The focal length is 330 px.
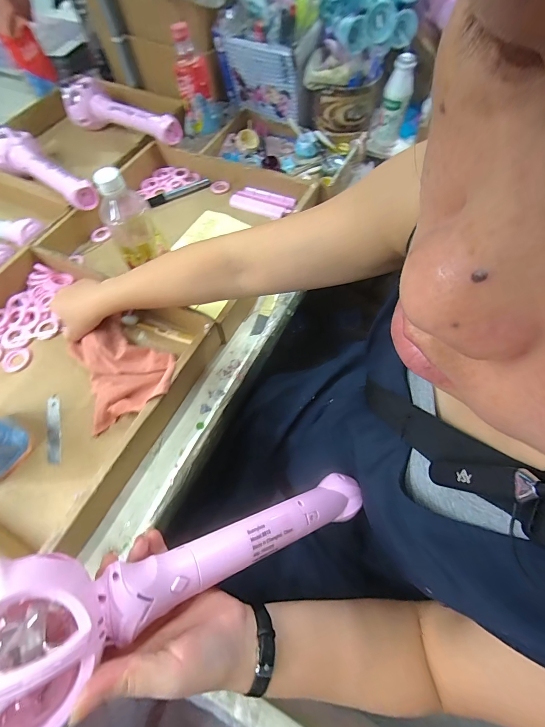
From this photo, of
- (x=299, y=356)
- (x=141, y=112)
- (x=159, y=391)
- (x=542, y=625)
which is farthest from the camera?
(x=299, y=356)

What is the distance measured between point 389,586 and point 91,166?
92.6 cm

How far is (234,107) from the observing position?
2.451ft

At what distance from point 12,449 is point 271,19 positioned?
0.833 m

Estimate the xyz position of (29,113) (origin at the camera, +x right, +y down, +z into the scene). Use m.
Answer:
(-0.554, -0.571, 0.749)

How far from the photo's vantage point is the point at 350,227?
0.926 feet

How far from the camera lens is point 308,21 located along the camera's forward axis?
23.04 inches

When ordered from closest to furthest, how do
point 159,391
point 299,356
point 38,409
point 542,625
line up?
point 542,625 → point 159,391 → point 38,409 → point 299,356

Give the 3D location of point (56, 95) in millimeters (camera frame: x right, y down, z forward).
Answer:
(-528, -655, 802)

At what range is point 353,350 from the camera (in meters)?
0.563

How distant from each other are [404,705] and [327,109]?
0.881 metres

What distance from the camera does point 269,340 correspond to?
0.510 m

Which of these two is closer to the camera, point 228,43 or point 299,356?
point 228,43

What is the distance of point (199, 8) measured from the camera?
0.603 meters

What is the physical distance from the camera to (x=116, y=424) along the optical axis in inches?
17.29

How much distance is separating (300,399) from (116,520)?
1.007ft

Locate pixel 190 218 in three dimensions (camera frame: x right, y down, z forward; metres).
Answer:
(-0.168, -0.299, 0.675)

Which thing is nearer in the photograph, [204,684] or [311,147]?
[204,684]

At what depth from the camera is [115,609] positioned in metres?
0.216

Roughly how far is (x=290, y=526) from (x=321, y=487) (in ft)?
0.217

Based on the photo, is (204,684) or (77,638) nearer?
(77,638)

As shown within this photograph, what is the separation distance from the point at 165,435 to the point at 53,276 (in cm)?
35.1

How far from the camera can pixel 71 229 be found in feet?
1.990
